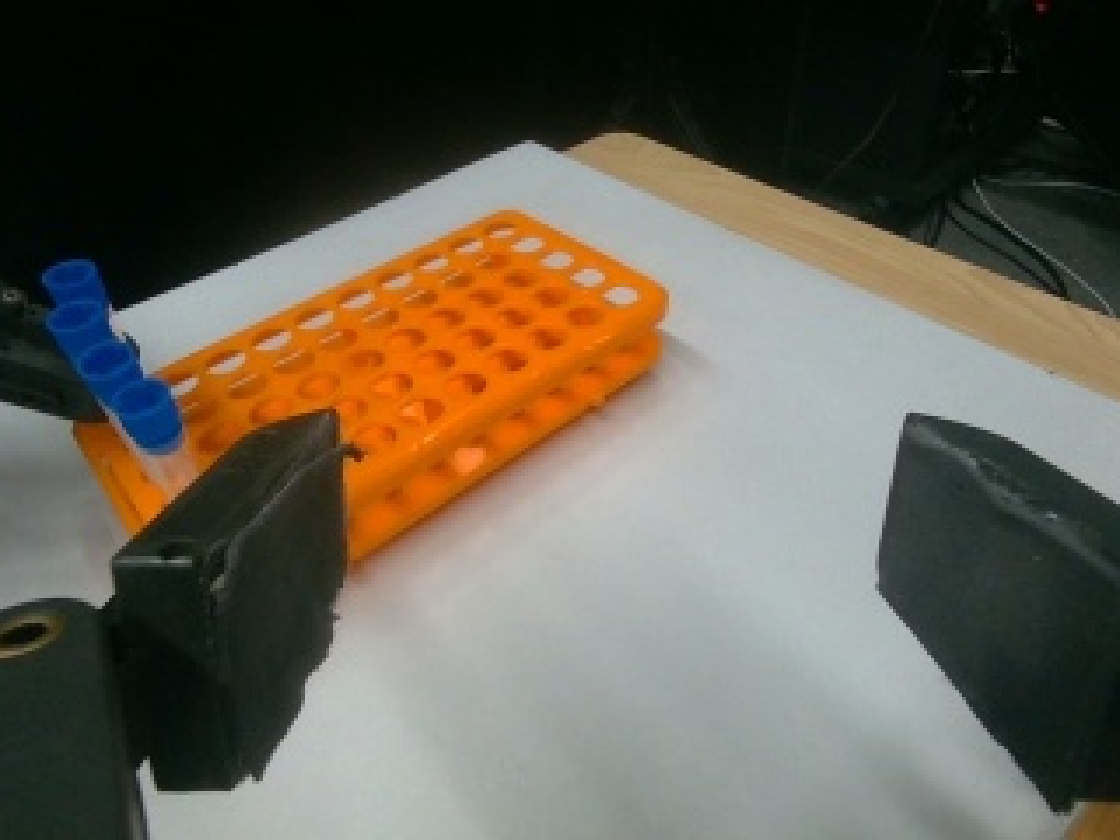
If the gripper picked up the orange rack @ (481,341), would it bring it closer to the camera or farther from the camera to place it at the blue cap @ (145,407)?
closer
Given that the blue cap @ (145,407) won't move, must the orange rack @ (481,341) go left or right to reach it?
left
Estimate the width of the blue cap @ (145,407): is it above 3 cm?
no
